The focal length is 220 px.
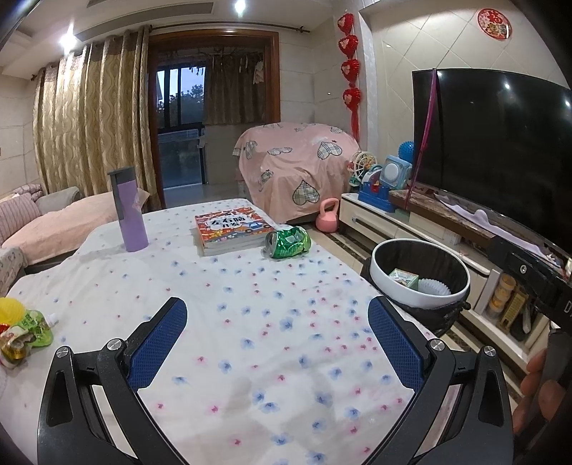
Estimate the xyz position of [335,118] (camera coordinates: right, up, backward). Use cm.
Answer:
(61.4, 118.3, -196.4)

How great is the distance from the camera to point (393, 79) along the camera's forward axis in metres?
1.183

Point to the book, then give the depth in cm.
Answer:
(231, 229), 49.2 cm

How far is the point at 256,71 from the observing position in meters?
2.360

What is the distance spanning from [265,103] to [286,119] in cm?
36.6

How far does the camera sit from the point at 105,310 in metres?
0.267

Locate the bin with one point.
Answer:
(418, 283)

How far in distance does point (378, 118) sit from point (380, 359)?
5.888ft

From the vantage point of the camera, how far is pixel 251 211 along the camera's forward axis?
59.9cm

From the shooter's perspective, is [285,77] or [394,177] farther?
[285,77]

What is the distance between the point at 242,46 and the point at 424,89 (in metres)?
2.361

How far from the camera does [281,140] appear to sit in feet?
6.206

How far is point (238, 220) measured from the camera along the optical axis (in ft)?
1.780

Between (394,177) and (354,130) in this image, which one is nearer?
(394,177)

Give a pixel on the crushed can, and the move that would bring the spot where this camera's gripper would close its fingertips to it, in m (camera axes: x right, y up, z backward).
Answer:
[288, 243], offset (0.025, 0.017, -0.298)

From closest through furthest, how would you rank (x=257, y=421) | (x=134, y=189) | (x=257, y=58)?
1. (x=257, y=421)
2. (x=134, y=189)
3. (x=257, y=58)

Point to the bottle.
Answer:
[128,211]

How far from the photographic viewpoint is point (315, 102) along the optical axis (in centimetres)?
224.7

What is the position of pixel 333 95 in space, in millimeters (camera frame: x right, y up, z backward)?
(603, 1438, -1902)

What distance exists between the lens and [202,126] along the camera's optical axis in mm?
3243

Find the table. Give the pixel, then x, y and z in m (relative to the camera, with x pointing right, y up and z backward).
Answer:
(250, 315), at (-0.034, -0.112, -0.292)

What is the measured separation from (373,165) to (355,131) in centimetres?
38.1
